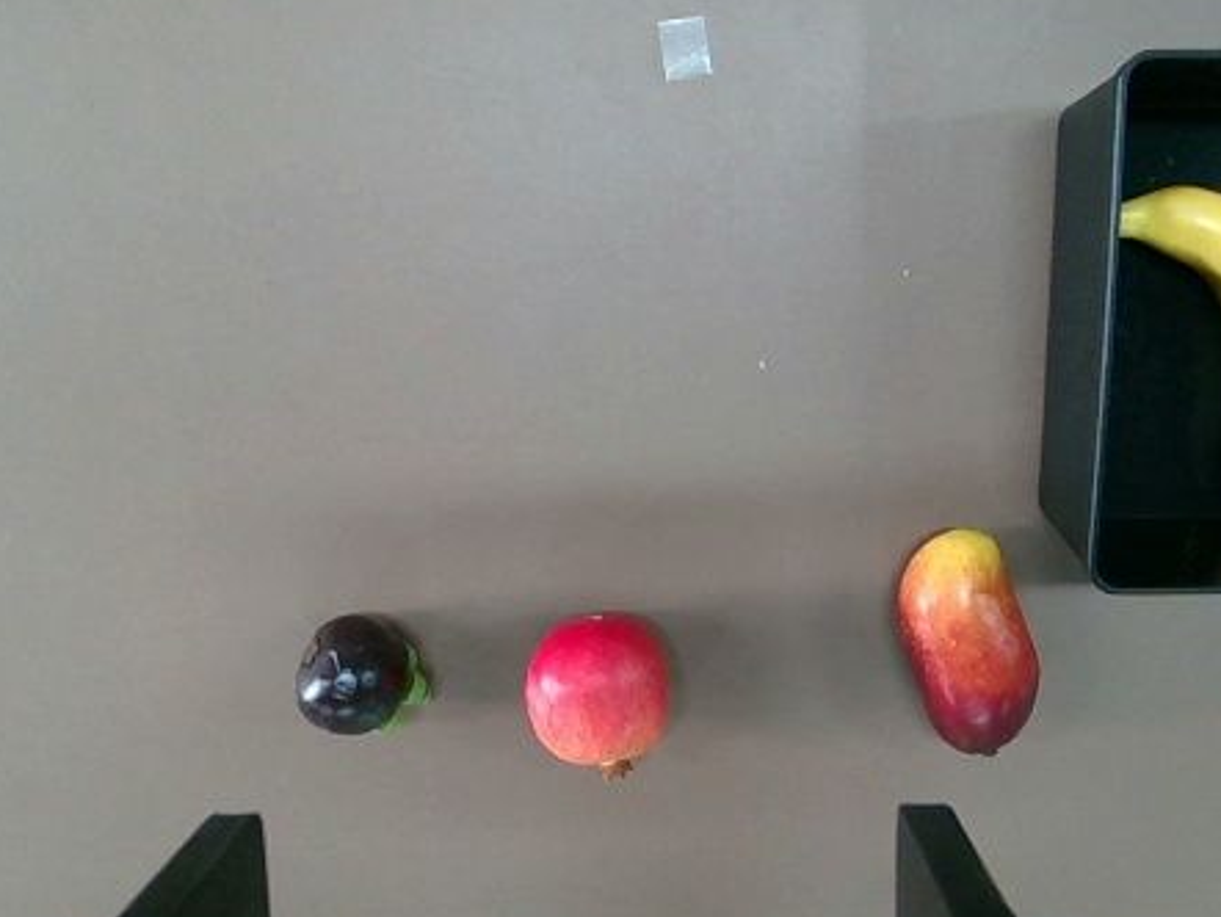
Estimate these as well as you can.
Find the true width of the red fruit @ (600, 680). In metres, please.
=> Approx. 0.072 m
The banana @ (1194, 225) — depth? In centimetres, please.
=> Approx. 52.7 cm
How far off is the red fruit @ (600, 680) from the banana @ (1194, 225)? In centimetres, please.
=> Approx. 37.2 cm
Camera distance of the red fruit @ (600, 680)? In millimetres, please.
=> Approx. 538 mm
